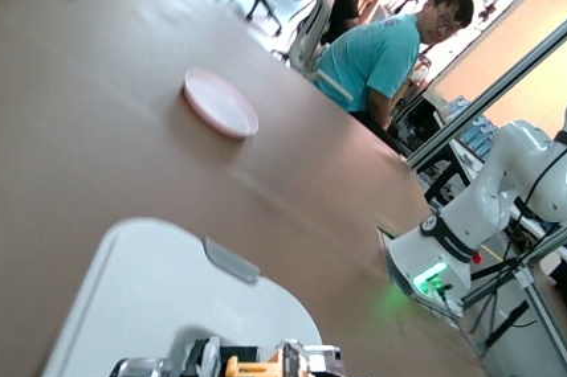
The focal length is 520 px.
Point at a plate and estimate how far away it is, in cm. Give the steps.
Location: (219, 102)
Edges: (187, 72), (251, 135)
Size in pixels = sqrt((251 - 187)^2 + (135 - 72)^2) = 90 px
Physical size ≈ 18.5 cm
Distance from the camera = focal length * physical size / size in pixels = 520 * 18.5 / 90 = 106.9 cm
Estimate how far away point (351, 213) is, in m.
1.179
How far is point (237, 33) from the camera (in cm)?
151.8
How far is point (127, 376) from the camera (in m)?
0.143
